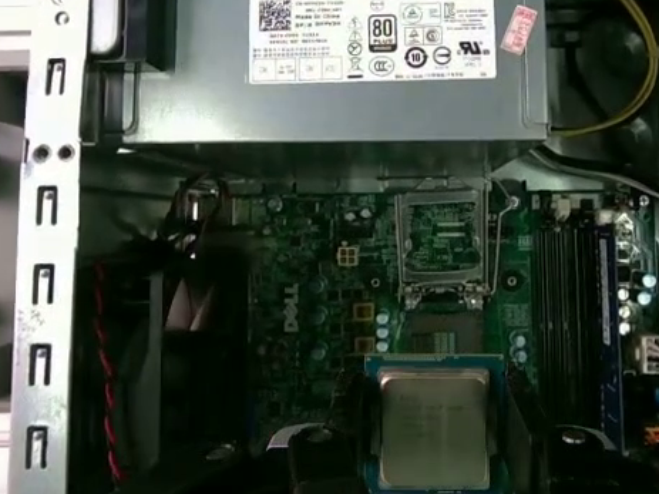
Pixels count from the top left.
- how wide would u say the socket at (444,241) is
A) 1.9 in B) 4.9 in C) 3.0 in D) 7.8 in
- A
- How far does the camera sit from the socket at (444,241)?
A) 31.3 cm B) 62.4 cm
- A
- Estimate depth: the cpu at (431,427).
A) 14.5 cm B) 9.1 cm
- A
